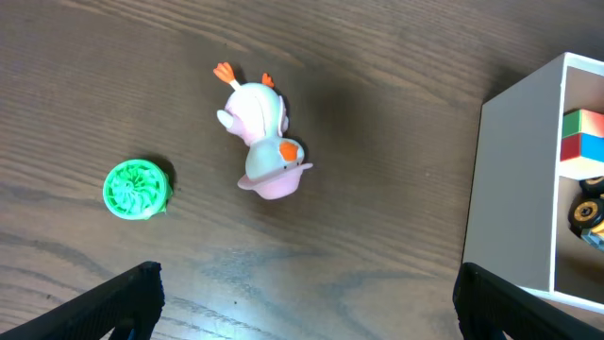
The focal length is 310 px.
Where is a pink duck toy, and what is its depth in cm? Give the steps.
Pixel: (252, 117)
Edges: (247, 83), (281, 196)
Apparent span = √((281 − 247)² + (196 − 83)²) = 118 px
Actual span ≈ 10.2 cm
Distance from the camera = focal length × actual span / apparent span = 310 × 10.2 / 118 = 26.8 cm
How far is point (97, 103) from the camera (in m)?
0.30
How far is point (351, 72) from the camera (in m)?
0.33
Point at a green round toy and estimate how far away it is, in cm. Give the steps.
Pixel: (137, 190)
Edges: (137, 160), (137, 219)
Apparent span = 219 − 160 = 59 px
Actual span ≈ 5.1 cm
Distance from the camera = focal length × actual span / apparent span = 310 × 5.1 / 59 = 26.8 cm
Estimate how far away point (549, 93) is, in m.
0.23
